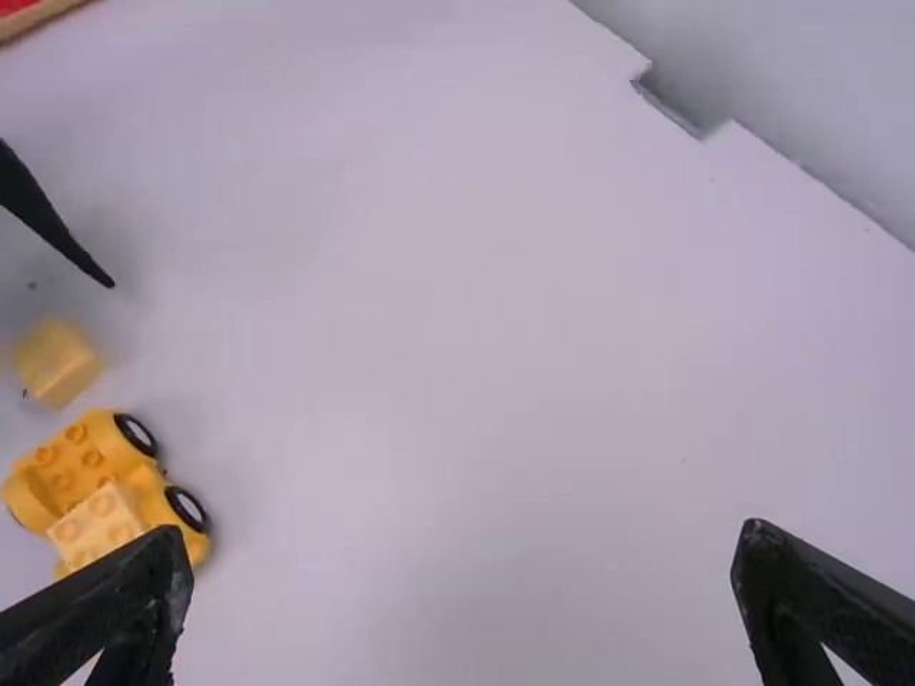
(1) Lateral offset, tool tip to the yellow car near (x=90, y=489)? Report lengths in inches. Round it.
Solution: left 7 inches
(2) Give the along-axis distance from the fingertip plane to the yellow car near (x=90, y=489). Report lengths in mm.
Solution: 136 millimetres
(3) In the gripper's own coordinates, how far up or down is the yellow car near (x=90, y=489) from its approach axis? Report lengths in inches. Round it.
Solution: down 4 inches
